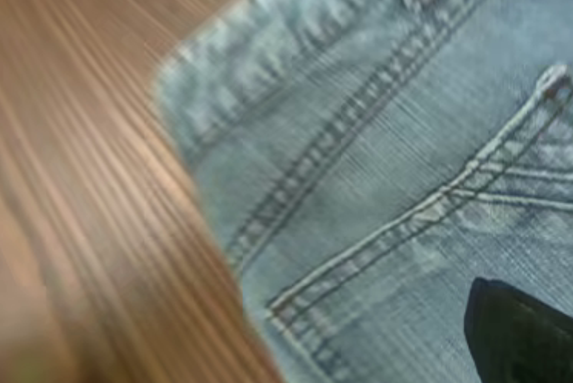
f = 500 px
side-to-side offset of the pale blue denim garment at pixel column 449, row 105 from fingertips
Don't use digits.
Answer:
right by seven centimetres
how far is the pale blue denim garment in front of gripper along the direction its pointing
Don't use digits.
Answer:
eight centimetres
